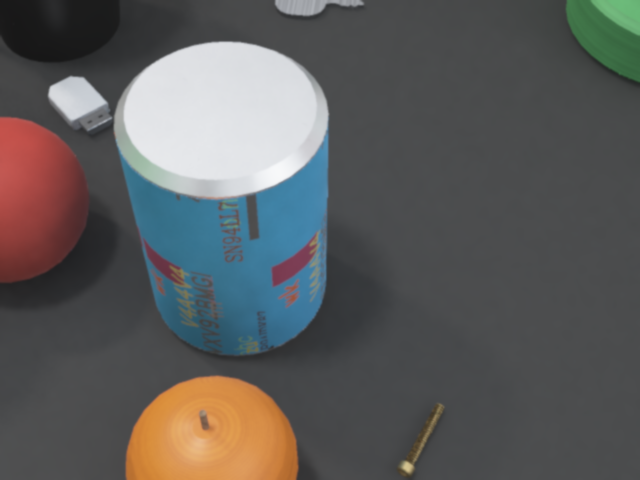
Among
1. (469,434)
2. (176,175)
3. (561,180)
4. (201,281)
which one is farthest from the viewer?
(561,180)

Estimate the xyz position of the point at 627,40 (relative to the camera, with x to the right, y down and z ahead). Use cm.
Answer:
(15.4, -10.0, 47.2)

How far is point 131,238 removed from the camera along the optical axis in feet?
1.403

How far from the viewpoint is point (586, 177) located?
0.451 metres

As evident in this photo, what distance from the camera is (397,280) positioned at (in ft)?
1.359

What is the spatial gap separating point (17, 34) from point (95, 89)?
1.88 inches

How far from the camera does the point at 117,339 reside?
1.298 ft

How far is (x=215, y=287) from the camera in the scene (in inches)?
13.66

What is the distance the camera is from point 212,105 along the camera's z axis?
1.064 ft

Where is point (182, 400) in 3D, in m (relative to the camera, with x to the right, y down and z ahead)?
(-0.047, 0.054, 0.320)

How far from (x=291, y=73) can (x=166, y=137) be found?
5.2 centimetres

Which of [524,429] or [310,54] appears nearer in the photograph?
[524,429]

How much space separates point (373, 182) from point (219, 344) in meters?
0.117

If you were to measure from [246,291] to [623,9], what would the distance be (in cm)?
25.4

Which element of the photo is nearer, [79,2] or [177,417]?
[177,417]

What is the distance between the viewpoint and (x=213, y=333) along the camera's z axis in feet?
1.227

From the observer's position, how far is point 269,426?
0.319 metres

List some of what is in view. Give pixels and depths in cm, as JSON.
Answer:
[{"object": "bolt", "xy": [419, 443], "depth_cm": 36.3}]
